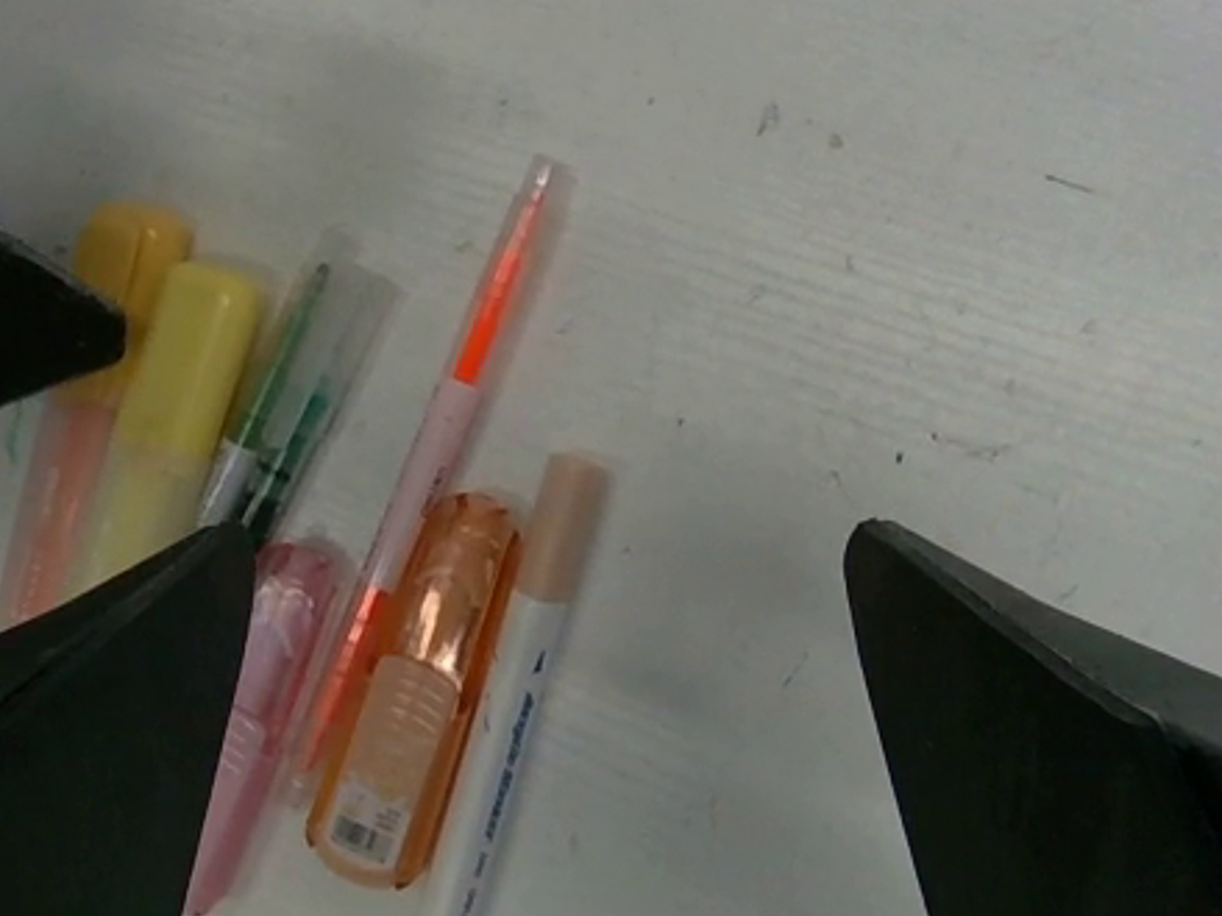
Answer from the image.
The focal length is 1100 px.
**Question:** Which piece, left or right, would the white pen at (569, 505) land in if the picture were sliced top to bottom at a point between the white pen at (569, 505) and the orange highlighter at (382, 803)?
**Answer:** right

**Question:** Trimming the image from the bottom edge upward, which of the stubby translucent yellow cap at (210, 310) or the white pen at (569, 505) stays visible longer?
**Answer:** the stubby translucent yellow cap

**Question:** After a horizontal mirror of the image, is the orange highlighter at (382, 803) found to the right or left of the white pen at (569, 505)?
**Answer:** right

